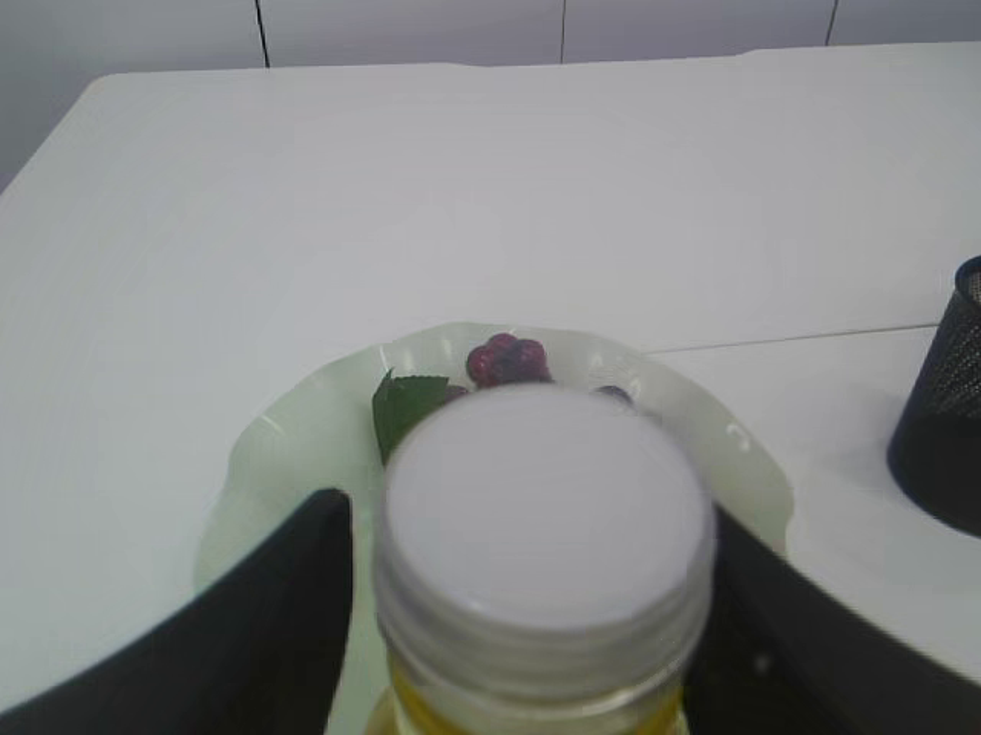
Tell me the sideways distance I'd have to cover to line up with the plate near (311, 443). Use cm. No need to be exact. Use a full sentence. The arm's lateral step to align the jaws with the plate near (311, 443) is 8 cm to the left.
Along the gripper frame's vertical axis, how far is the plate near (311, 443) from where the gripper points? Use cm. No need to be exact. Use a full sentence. The gripper's vertical error to the plate near (311, 443), expressed in its own frame, is 9 cm down.
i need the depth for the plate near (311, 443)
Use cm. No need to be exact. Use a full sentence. The camera is separated from the plate near (311, 443) by 33 cm.
